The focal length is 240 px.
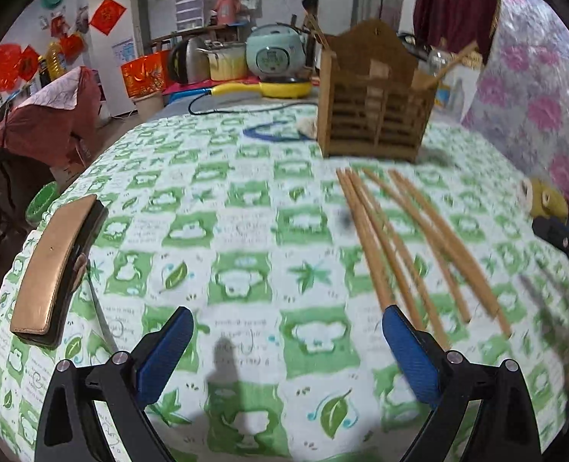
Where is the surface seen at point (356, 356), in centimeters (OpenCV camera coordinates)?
(4.3, 7.4, 12.0)

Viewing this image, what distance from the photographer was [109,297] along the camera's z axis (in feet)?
0.459

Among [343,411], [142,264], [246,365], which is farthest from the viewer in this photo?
[142,264]

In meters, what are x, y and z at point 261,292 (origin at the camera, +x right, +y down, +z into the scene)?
(-0.015, 0.041, 0.153)

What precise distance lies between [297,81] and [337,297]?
617mm

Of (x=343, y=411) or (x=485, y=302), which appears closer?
(x=343, y=411)

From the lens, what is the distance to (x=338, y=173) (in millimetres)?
259

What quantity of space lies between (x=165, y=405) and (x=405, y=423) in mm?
138

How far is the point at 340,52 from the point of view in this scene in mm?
234

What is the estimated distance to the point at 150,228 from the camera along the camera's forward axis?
0.193 meters

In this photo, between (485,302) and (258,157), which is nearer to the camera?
(485,302)

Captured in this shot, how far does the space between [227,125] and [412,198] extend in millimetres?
318

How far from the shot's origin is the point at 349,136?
0.278 m

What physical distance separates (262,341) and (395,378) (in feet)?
0.276

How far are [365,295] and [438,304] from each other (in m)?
0.061

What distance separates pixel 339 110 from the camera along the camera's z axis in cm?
24.8

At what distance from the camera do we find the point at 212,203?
0.219 m

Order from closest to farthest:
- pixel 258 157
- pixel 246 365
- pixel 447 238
pixel 246 365, pixel 447 238, pixel 258 157

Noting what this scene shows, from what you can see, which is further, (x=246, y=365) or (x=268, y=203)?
(x=268, y=203)

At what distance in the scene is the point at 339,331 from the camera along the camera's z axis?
0.133 metres

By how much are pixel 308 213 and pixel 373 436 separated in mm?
181

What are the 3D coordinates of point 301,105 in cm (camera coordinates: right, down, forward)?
(3.7, -27.8, 46.8)

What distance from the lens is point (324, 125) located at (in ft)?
0.910
